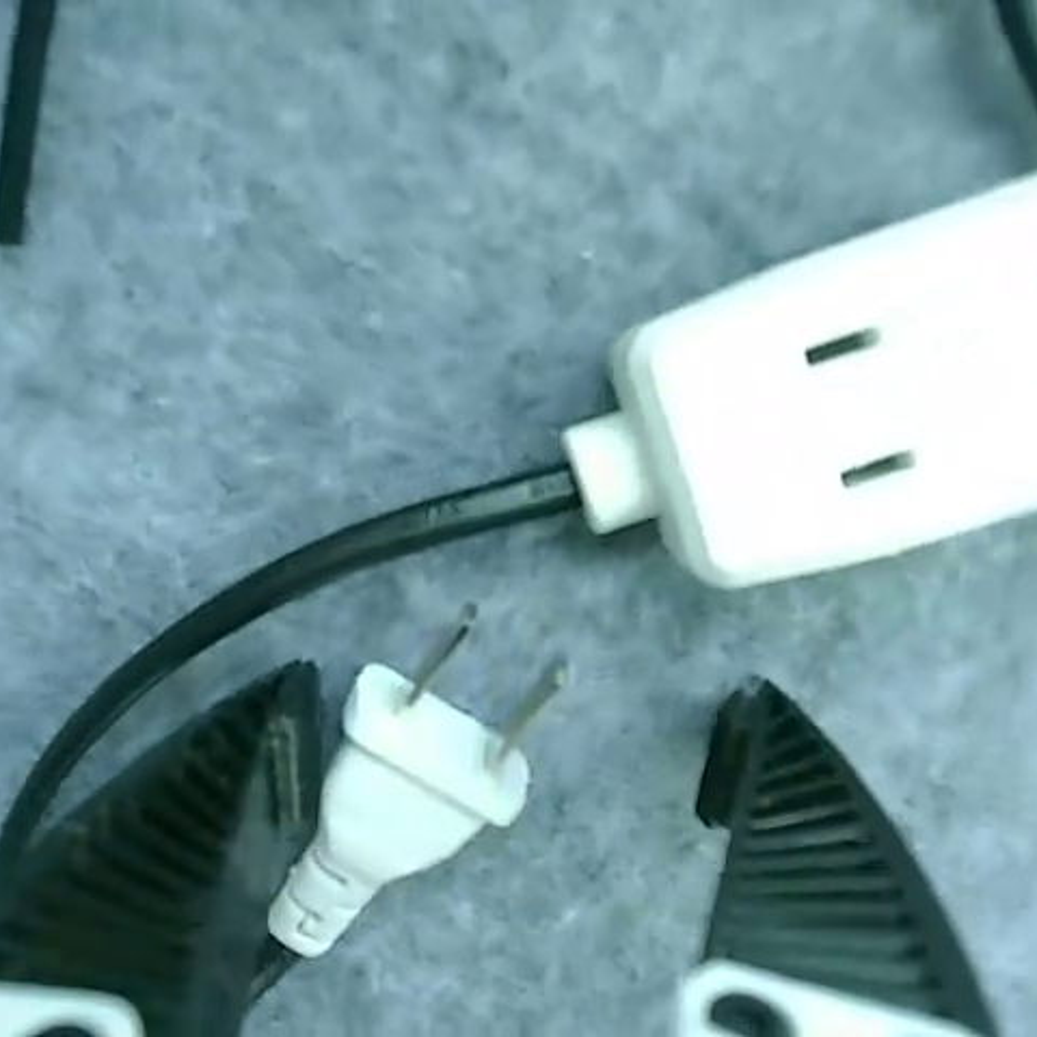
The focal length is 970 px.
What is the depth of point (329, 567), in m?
0.111
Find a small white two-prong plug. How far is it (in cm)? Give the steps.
Location: (422, 776)
Edge pixels: (334, 762), (506, 826)
Size in pixels = √((506 − 334)² + (826 − 762)²) = 184 px
True size ≈ 2.2 cm
Depth = focal length × true size ÷ size in pixels = 970 × 2.2 ÷ 184 = 11.6 cm
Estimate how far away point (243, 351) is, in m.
0.111
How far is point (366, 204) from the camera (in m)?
0.107
